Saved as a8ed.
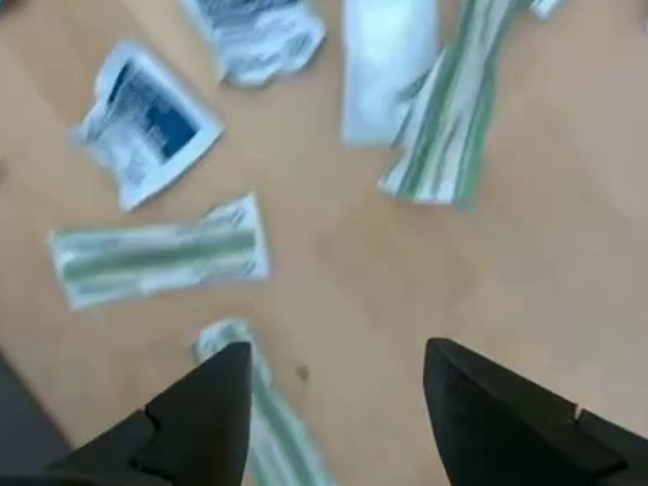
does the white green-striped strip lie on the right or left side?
left
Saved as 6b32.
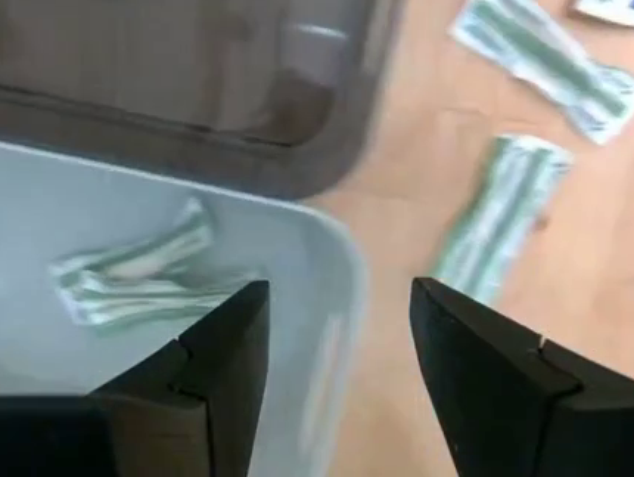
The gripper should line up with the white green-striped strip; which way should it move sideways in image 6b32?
right
